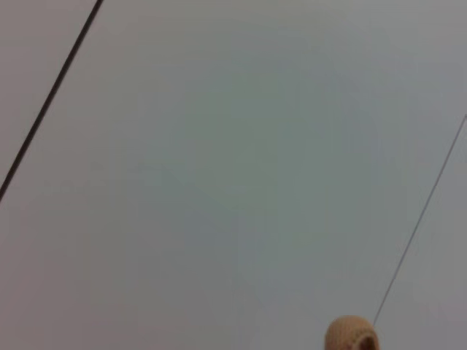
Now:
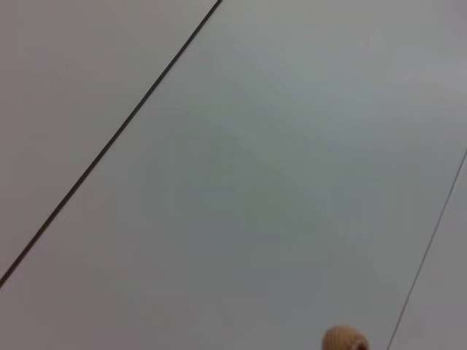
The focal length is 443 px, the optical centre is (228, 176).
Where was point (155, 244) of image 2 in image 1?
[185, 100]
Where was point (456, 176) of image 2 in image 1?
out of view
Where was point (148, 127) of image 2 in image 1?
out of view
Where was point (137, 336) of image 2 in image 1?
[180, 196]
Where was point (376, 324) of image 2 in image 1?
[425, 164]
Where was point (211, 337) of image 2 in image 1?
[255, 191]
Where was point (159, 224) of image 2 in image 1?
[187, 77]
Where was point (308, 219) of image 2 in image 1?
[354, 58]
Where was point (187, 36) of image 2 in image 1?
out of view
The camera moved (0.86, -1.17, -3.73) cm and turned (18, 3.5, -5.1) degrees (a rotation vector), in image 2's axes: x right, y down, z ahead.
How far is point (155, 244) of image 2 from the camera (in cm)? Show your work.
Same point in image 1: (185, 100)
Lens distortion: small
Without the rotation = (185, 100) rotated by (-18, -3.5, 5.1) degrees = (158, 235)
Shift in y = 235 - 244 = -9 px, too small to triangulate
Depth by eye: about 35.3 cm
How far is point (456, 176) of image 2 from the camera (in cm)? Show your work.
Same point in image 1: out of view, so can't triangulate
Depth by eye: about 60.0 cm
